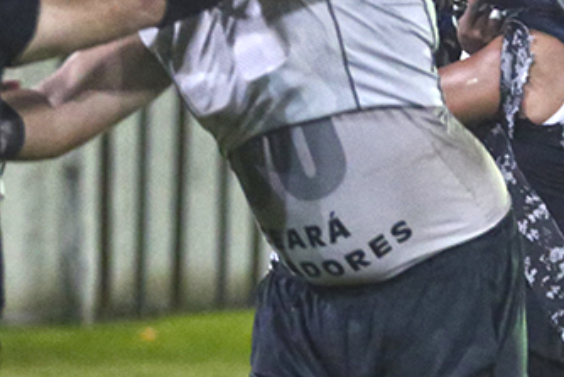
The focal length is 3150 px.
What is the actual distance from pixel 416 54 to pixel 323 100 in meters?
0.29

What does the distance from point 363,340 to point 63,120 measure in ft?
2.66

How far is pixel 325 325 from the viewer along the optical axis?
6.91m

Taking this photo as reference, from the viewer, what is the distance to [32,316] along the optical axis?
34807mm

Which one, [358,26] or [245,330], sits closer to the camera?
[358,26]

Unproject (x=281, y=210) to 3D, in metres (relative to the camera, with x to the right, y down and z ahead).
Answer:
(0.00, 0.05, 6.84)

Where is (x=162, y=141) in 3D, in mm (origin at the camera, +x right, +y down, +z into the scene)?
(-1417, -563, 37536)

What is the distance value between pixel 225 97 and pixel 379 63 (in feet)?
1.10

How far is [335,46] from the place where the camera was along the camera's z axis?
21.7ft

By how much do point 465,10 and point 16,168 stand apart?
25.5 m

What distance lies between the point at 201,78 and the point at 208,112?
4.4 inches

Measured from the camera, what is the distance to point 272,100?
665cm

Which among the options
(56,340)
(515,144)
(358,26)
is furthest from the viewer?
(56,340)

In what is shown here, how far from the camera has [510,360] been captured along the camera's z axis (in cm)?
671

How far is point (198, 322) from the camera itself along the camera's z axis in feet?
120

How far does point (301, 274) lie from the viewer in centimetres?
698

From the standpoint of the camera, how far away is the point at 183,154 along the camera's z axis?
38005 mm

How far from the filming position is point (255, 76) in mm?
6604

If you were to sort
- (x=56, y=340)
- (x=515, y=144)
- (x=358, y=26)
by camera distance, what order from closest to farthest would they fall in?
(x=358, y=26)
(x=515, y=144)
(x=56, y=340)

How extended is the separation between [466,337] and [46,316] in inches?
1125

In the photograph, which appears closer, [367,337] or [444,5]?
[367,337]

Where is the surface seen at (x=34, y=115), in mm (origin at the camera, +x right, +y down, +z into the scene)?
(-534, -157, 6811)

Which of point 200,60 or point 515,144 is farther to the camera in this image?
point 515,144
